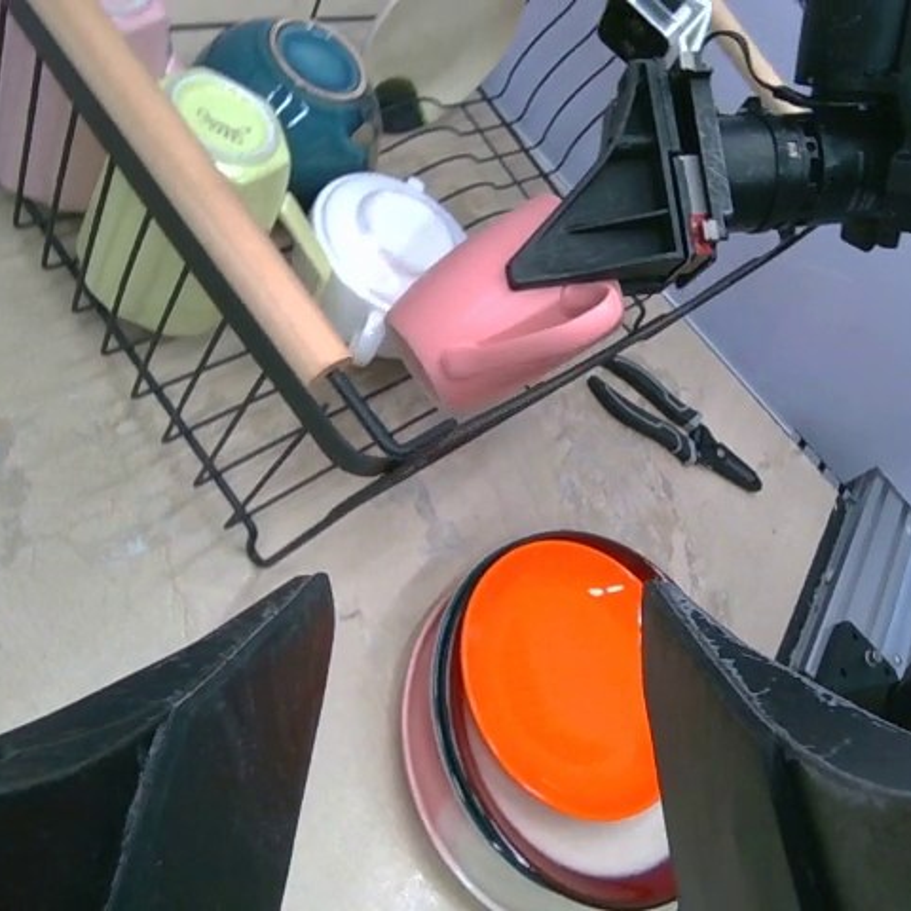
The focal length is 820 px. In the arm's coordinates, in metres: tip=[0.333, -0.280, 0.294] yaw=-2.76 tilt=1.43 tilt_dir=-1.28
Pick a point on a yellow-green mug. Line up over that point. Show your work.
Yellow-green mug: at (232, 122)
Going straight down, the gripper lands at: (166, 816)
Gap right in the picture ≈ -0.059 m (measured parallel to the ground, though from here the point appears right of the landing spot)
Gap up in the picture ≈ 0.261 m
Picture right, in the arm's axes = (cos(yaw), sin(yaw)) = (cos(-2.76), sin(-2.76)) = (-0.928, -0.372)
Picture up, in the arm's axes = (-sin(yaw), cos(yaw)) = (0.372, -0.928)
Move = gap right × picture right + gap up × picture up = -0.059 × (-0.928, -0.372) + 0.261 × (0.372, -0.928) = (0.152, -0.220) m
New position = tip + move = (0.333, -0.280) + (0.152, -0.220) = (0.485, -0.500) m
Distance to move = √(0.152² + (-0.220)²) = 0.267 m
Lined up before moving (within 0.02 m)? 0.267 ≥ 0.02, so no
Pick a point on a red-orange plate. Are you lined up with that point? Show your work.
Red-orange plate: at (551, 644)
Going straight down, the gripper lands at: (166, 816)
Gap right in the picture ≈ 0.173 m
Gap up in the picture ≈ 0.098 m
Picture right, in the arm's axes = (cos(yaw), sin(yaw)) = (cos(-2.76), sin(-2.76)) = (-0.928, -0.372)
Picture up, in the arm's axes = (-sin(yaw), cos(yaw)) = (0.372, -0.928)
Move = gap right × picture right + gap up × picture up = 0.173 × (-0.928, -0.372) + 0.098 × (0.372, -0.928) = (-0.124, -0.155) m
New position = tip + move = (0.333, -0.280) + (-0.124, -0.155) = (0.209, -0.435) m
Distance to move = √((-0.124)² + (-0.155)²) = 0.198 m
Lined up (within 0.02 m)? 0.198 ≥ 0.02, so no
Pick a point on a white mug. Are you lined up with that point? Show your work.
White mug: at (382, 228)
Going straight down, the gripper lands at: (166, 816)
Gap right in the picture ≈ 0.033 m
Gap up in the picture ≈ 0.302 m
Picture right, in the arm's axes = (cos(yaw), sin(yaw)) = (cos(-2.76), sin(-2.76)) = (-0.928, -0.372)
Picture up, in the arm's axes = (-sin(yaw), cos(yaw)) = (0.372, -0.928)
Move = gap right × picture right + gap up × picture up = 0.033 × (-0.928, -0.372) + 0.302 × (0.372, -0.928) = (0.082, -0.293) m
New position = tip + move = (0.333, -0.280) + (0.082, -0.293) = (0.415, -0.573) m
Distance to move = √(0.082² + (-0.293)²) = 0.304 m
Lined up (within 0.02 m)? 0.304 ≥ 0.02, so no
